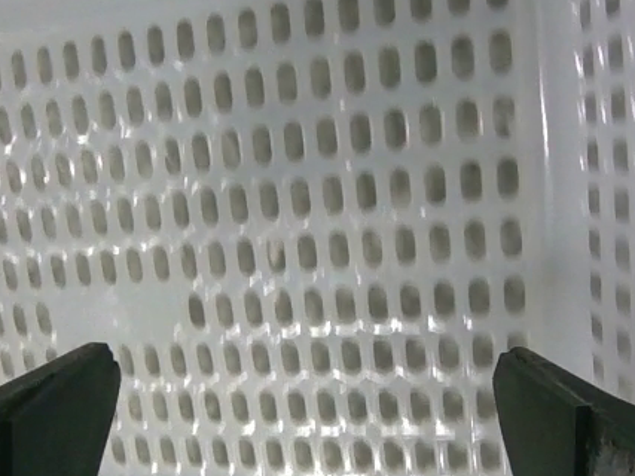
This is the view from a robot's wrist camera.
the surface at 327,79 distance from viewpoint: 18 cm
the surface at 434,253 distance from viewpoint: 18 cm
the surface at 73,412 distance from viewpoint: 12 cm
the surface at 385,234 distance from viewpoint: 18 cm
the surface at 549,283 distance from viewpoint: 17 cm
